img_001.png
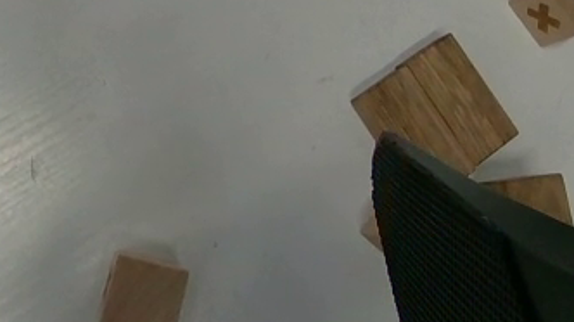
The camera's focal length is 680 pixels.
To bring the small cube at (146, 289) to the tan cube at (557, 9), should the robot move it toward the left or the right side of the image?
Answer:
right
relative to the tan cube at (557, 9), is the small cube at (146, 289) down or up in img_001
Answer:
down
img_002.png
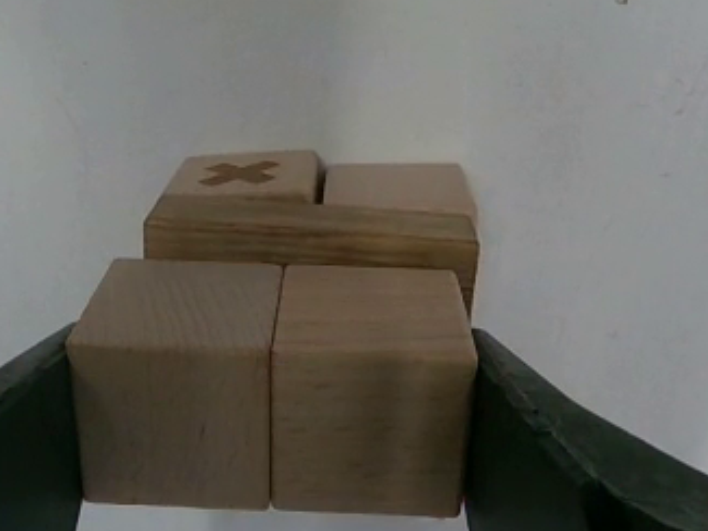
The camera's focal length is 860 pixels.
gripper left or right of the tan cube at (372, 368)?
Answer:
left
